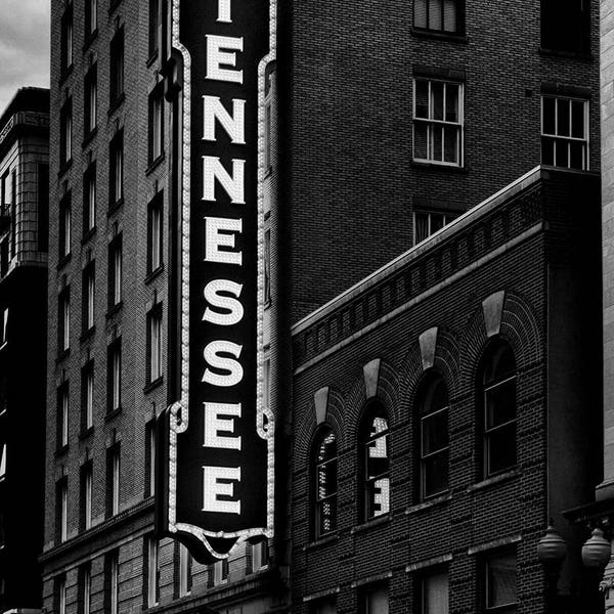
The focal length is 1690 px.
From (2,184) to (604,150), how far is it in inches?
2111

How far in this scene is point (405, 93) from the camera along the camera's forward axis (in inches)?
1783

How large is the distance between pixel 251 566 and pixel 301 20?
14365 millimetres

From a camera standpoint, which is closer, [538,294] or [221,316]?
[538,294]

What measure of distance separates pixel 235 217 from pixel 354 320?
17.9 ft

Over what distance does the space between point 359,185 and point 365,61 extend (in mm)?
3493

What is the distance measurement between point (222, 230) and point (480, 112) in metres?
8.29

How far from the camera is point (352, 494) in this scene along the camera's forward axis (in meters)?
37.7

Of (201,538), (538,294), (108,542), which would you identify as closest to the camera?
(538,294)

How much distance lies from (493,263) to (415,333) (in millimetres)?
3749

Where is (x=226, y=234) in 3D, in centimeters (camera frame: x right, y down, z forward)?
(-201, -180, 4216)

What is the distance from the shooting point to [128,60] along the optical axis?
187 feet

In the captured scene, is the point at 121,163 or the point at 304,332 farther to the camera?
the point at 121,163

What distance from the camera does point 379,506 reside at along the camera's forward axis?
36.8m

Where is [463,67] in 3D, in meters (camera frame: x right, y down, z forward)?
(4.25, -6.53, 45.91)

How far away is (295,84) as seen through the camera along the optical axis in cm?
4422

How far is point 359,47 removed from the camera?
45.1 m

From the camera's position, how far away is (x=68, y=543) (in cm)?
5916

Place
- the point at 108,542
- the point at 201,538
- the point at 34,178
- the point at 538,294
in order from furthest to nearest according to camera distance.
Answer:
the point at 34,178 > the point at 108,542 > the point at 201,538 > the point at 538,294

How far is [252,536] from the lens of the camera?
134 feet

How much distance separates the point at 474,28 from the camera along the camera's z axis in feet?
152

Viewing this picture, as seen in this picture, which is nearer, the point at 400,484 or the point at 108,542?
the point at 400,484

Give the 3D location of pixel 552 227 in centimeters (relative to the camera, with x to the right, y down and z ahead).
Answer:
(440, -142, 3031)
